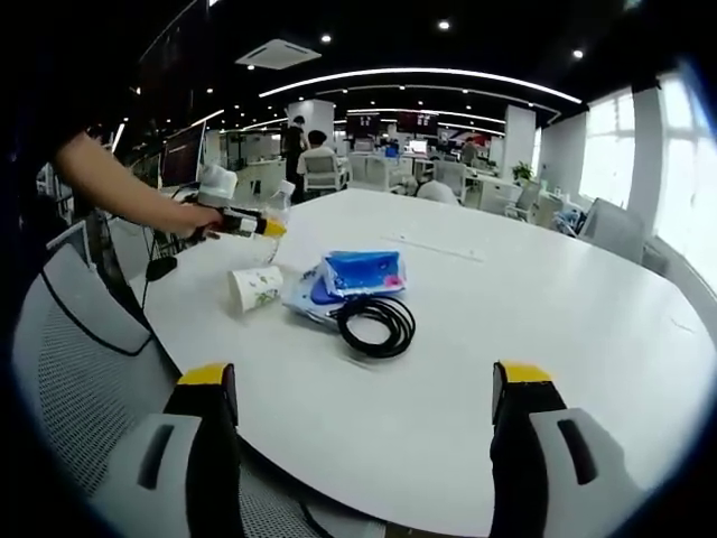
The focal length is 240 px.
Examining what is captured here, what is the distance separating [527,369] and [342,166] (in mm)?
3157

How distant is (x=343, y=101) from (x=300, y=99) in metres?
1.110

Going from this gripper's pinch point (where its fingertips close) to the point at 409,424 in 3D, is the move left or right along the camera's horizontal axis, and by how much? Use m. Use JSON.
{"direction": "right", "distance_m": 0.037}

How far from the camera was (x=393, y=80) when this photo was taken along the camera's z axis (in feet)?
13.084

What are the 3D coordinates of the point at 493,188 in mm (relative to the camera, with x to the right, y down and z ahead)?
(1673, -976, 2607)

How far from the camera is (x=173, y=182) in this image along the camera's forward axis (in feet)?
2.158

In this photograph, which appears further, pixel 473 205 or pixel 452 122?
pixel 452 122

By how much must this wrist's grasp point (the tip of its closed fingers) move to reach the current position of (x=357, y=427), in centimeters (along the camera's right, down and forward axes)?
(-1.7, 11.1, 7.3)

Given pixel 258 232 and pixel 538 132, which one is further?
pixel 538 132

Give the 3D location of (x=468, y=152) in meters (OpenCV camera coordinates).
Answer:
(2.529, -2.682, 4.829)

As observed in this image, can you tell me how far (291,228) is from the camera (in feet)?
2.328

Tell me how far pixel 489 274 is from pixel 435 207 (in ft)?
1.964

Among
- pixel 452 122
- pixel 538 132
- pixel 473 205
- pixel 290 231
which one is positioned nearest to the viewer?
pixel 290 231

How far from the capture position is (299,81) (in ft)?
12.158

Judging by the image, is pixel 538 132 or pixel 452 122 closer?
pixel 538 132

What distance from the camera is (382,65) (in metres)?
3.120

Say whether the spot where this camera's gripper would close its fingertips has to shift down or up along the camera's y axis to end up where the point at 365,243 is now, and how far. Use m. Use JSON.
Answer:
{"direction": "up", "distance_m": 0.110}

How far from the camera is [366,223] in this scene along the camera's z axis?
2.524ft

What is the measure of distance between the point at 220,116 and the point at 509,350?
7011 millimetres

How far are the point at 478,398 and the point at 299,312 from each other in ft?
0.952

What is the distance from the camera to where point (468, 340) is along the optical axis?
0.315 m

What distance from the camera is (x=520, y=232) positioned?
0.804m

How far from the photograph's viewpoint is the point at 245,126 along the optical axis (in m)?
4.780

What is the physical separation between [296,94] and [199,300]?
628.0 centimetres

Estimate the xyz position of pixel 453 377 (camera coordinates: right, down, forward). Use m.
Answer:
(0.112, 0.141, 0.258)

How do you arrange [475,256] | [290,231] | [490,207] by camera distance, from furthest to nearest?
[490,207] → [290,231] → [475,256]

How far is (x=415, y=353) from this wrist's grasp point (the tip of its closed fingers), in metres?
0.189
